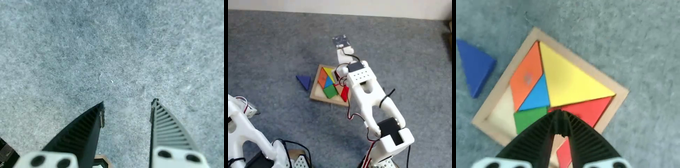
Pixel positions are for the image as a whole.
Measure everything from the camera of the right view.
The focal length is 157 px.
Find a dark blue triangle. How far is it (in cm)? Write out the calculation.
Pixel: (475, 66)
Edges: (463, 69), (496, 60)
Apparent size = √((496 - 463)² + (69 - 60)²) = 34 px
Physical size ≈ 3.5 cm
Depth = focal length × physical size / apparent size = 157 × 3.5 / 34 = 16.2 cm
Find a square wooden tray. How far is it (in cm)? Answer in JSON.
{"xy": [619, 91], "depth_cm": 16.6}
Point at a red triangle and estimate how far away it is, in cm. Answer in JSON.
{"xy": [588, 108], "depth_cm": 16.5}
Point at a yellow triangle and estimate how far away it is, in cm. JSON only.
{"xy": [568, 82], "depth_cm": 16.6}
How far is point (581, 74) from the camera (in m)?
0.165
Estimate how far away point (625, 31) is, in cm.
17.5
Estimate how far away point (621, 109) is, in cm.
17.4
